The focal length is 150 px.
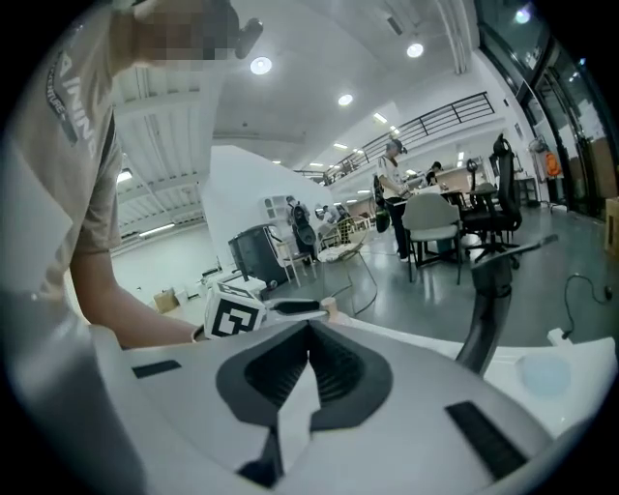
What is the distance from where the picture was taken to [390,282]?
1.41 meters

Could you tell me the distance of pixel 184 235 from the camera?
151.99 inches

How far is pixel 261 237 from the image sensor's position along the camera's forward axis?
2264 mm

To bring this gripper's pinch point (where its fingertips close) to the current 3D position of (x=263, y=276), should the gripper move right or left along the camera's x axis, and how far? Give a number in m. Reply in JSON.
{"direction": "left", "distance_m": 0.764}

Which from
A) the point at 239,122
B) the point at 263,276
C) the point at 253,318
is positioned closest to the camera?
the point at 253,318

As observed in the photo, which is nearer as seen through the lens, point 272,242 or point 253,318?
point 253,318

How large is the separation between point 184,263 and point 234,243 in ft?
10.34

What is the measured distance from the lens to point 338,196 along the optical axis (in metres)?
6.40

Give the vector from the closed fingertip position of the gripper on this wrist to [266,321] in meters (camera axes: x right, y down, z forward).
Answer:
(-0.061, 0.057, 0.093)

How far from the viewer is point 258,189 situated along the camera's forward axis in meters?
3.24

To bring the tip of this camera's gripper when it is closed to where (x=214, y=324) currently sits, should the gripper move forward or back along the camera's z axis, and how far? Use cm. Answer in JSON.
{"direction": "forward", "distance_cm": 4.2}

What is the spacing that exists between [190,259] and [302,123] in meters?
6.73

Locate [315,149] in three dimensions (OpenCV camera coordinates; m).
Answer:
(0.213, -5.157, 6.813)

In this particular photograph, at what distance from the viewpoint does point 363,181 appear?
5585 mm

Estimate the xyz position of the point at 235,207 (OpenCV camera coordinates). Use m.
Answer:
(-1.546, -0.818, 2.714)

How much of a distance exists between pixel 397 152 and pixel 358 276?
5.629 ft

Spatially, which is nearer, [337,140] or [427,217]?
[427,217]

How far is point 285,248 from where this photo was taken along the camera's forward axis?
6.876 ft

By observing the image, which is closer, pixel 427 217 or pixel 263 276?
pixel 427 217

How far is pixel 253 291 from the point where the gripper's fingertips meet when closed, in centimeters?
93.5

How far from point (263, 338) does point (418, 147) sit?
19.897ft

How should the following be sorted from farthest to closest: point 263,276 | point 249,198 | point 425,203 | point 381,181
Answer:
point 249,198 → point 263,276 → point 381,181 → point 425,203

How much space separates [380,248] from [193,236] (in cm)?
543.3

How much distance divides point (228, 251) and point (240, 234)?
0.51 m

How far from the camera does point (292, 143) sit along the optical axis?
19.971ft

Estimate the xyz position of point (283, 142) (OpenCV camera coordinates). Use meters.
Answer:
(-1.293, -4.883, 5.870)

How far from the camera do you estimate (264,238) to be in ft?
7.53
